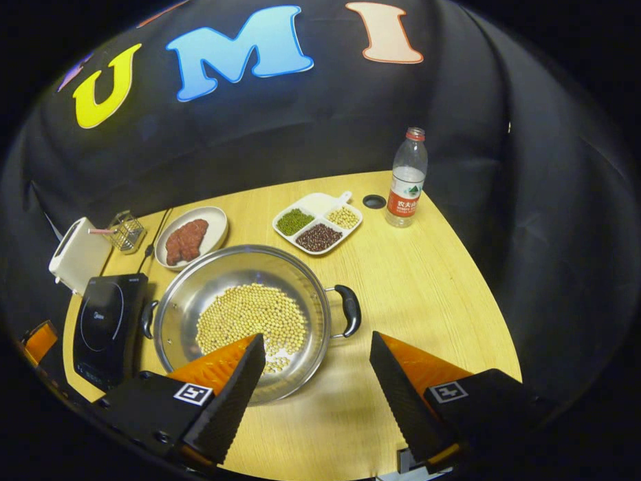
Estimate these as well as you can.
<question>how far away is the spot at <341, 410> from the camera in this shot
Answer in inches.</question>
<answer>8.1</answer>
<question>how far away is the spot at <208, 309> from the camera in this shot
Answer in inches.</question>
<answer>13.3</answer>
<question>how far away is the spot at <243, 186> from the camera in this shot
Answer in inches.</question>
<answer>23.9</answer>
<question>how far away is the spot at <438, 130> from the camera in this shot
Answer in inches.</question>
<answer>19.8</answer>
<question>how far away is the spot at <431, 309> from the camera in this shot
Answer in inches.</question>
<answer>11.8</answer>
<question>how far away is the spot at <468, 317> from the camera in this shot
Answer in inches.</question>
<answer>10.8</answer>
